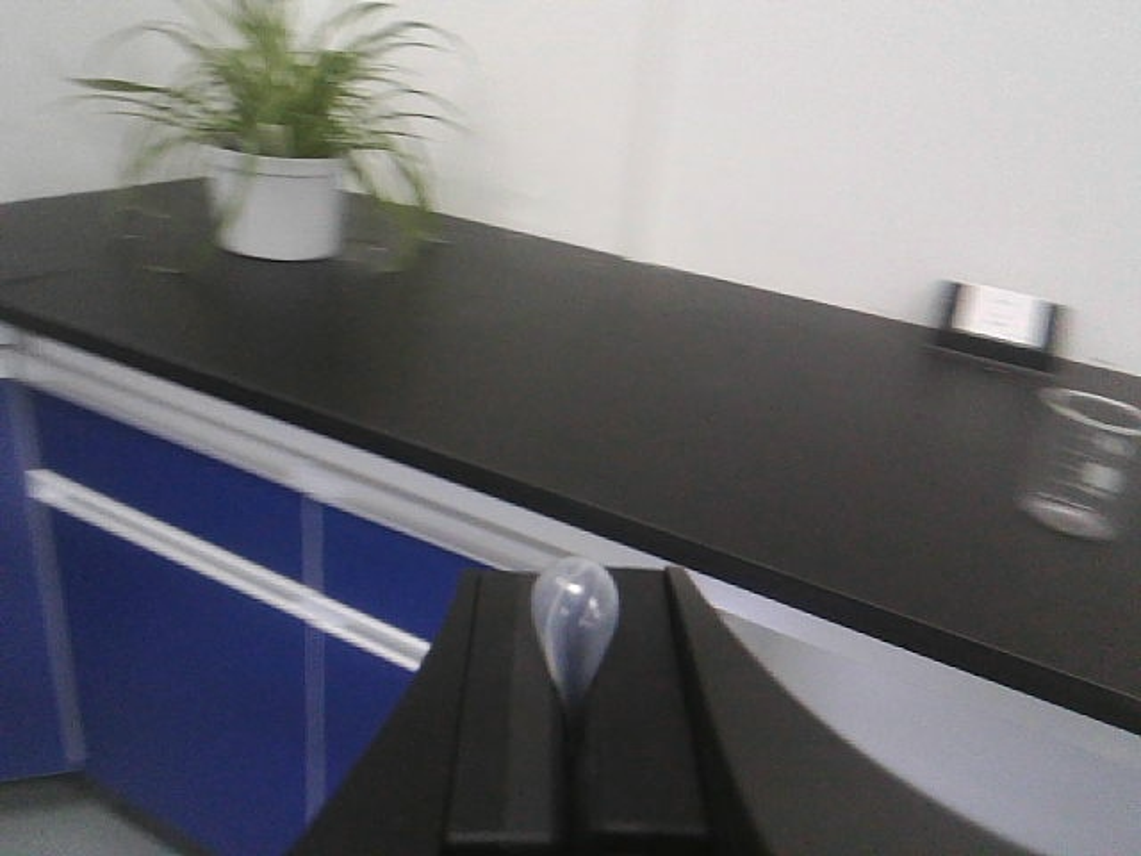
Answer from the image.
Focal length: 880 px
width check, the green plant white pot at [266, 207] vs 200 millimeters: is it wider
No
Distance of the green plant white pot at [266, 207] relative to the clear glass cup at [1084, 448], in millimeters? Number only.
873
